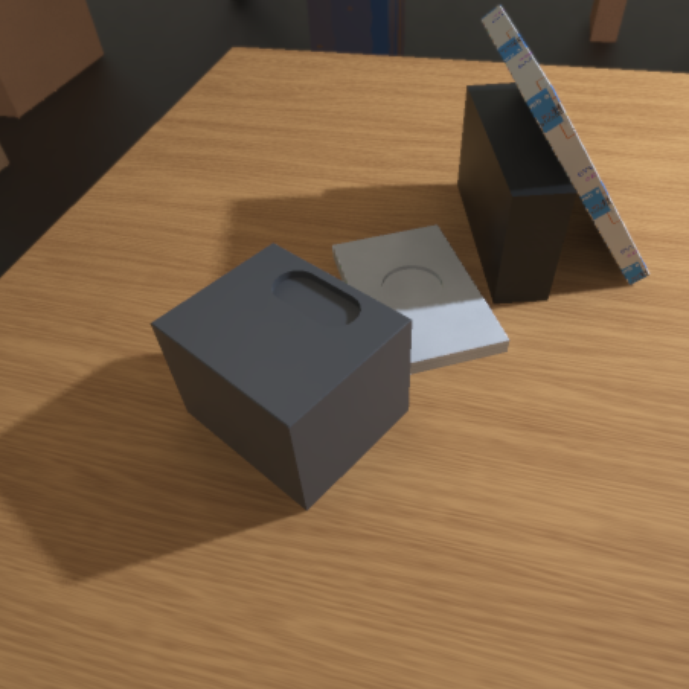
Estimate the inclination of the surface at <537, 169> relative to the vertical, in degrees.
90
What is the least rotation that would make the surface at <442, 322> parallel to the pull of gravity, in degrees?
90
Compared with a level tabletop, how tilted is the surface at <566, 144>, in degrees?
90
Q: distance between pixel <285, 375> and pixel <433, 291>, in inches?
6
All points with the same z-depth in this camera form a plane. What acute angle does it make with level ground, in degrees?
44
